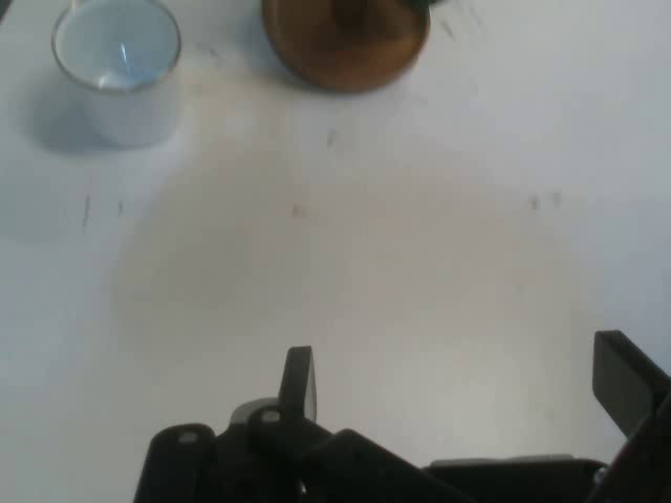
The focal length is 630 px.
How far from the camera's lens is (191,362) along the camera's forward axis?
447 millimetres

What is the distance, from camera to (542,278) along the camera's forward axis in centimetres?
51.2

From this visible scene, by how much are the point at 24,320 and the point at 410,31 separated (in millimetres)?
390

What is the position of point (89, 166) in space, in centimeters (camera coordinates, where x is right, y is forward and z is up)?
(-18.8, 48.8, 6.5)

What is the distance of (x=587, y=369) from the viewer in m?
0.488

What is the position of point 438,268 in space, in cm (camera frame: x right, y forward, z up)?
(8.1, 50.1, -1.5)

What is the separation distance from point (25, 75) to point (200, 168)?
0.516 ft

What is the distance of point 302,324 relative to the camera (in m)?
0.468

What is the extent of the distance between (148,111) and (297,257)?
0.501 feet

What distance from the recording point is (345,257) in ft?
1.615

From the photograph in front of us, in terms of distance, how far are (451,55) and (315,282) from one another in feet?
0.837

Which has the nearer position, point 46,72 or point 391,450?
point 391,450

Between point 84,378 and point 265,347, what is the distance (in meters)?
0.123

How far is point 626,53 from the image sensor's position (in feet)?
2.000

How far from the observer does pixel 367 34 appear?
1.825 ft

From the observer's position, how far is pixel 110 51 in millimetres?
486

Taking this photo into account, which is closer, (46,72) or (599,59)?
(46,72)

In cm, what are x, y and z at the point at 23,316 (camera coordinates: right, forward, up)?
(-21.5, 44.1, -4.6)

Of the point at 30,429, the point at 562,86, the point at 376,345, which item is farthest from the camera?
the point at 562,86

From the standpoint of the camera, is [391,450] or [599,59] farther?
[599,59]

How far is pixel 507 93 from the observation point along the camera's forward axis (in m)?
0.573

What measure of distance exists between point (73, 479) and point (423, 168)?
346 millimetres

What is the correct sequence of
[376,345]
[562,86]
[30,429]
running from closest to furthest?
1. [30,429]
2. [376,345]
3. [562,86]
